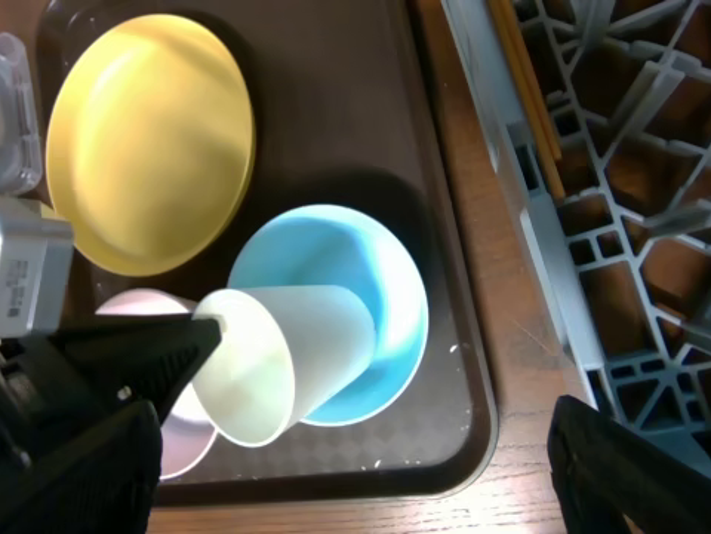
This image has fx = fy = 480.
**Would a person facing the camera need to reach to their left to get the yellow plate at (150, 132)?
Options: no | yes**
no

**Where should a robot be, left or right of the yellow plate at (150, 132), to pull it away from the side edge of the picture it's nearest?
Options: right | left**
right

